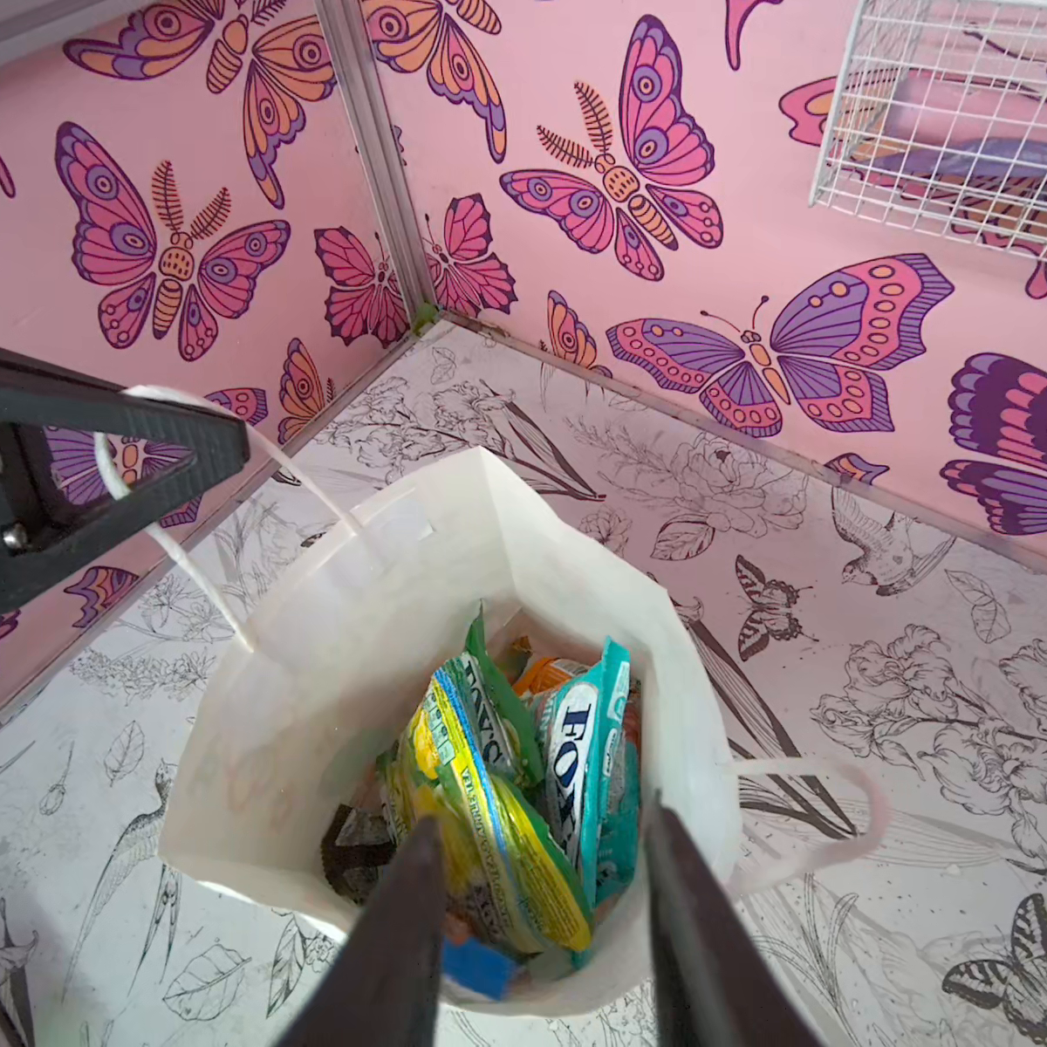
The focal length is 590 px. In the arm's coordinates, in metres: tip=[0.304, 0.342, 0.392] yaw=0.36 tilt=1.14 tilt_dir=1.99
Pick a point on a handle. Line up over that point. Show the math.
Handle: pixel (833, 852)
Spot straight below the gripper: (593, 947)
Gap right in the image ≈ 0.161 m
Gap up in the image ≈ 0.059 m
Image right, in the arm's axes = (cos(yaw), sin(yaw)) = (cos(0.36), sin(0.36)) = (0.936, 0.352)
Image up, in the arm's axes = (-sin(yaw), cos(yaw)) = (-0.352, 0.936)
Move = gap right × image right + gap up × image up = 0.161 × (0.936, 0.352) + 0.059 × (-0.352, 0.936) = (0.130, 0.112) m
Goal = tip + move = (0.304, 0.342) + (0.130, 0.112) = (0.434, 0.454) m
Distance to move = √(0.130² + 0.112²) = 0.172 m
Lined up already (within 0.02 m)? 0.172 ≥ 0.02, so no
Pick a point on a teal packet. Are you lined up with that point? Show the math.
Teal packet: pixel (584, 710)
Spot straight below the gripper: (593, 947)
Gap right in the image ≈ 0.000 m
Gap up in the image ≈ 0.094 m
Image right, in the arm's axes = (cos(yaw), sin(yaw)) = (cos(0.36), sin(0.36)) = (0.936, 0.352)
Image up, in the arm's axes = (-sin(yaw), cos(yaw)) = (-0.352, 0.936)
Move = gap right × image right + gap up × image up = 0.000 × (0.936, 0.352) + 0.094 × (-0.352, 0.936) = (-0.033, 0.088) m
Goal = tip + move = (0.304, 0.342) + (-0.033, 0.088) = (0.271, 0.430) m
Distance to move = √((-0.033)² + 0.088²) = 0.094 m
Lined up (within 0.02 m)? 0.094 ≥ 0.02, so no
